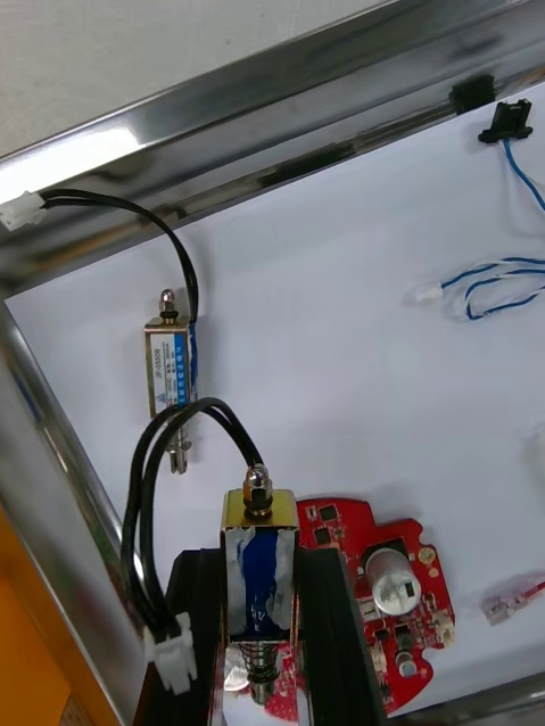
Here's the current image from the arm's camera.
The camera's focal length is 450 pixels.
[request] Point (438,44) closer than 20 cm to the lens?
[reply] Yes
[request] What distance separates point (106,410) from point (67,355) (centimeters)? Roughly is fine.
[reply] Approx. 2 cm
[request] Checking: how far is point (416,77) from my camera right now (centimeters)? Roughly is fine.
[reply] Approx. 11 cm
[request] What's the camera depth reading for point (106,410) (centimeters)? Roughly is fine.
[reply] Approx. 15 cm
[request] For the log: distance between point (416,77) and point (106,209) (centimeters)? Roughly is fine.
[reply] Approx. 9 cm
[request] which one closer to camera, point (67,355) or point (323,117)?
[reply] Point (323,117)
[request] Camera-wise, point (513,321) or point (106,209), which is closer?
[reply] Point (106,209)
